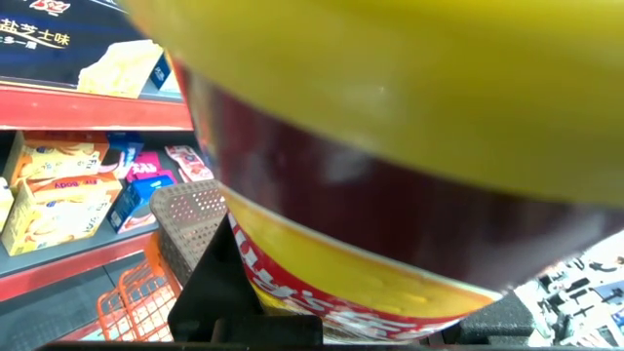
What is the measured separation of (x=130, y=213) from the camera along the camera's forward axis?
726mm

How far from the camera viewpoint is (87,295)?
1.091m

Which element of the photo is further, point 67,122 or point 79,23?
point 67,122

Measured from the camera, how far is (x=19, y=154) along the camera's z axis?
590 mm

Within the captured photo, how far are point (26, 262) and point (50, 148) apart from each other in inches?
8.89

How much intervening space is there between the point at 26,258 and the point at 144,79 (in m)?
0.502

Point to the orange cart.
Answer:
[132,298]

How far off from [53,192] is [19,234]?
4.46 inches

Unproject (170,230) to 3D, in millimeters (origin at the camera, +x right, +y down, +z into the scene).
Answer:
(-177, 70, 411)

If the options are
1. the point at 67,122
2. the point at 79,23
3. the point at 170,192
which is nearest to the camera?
the point at 79,23

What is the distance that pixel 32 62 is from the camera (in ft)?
0.978

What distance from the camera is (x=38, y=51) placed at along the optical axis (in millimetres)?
292

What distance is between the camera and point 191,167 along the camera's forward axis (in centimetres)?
103.8

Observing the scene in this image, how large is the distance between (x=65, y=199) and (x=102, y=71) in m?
0.351

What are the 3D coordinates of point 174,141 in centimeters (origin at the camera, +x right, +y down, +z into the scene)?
(-44.7, -11.6, 107.0)

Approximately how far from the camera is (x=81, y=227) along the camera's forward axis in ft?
2.197

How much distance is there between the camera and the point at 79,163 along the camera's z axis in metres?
0.667
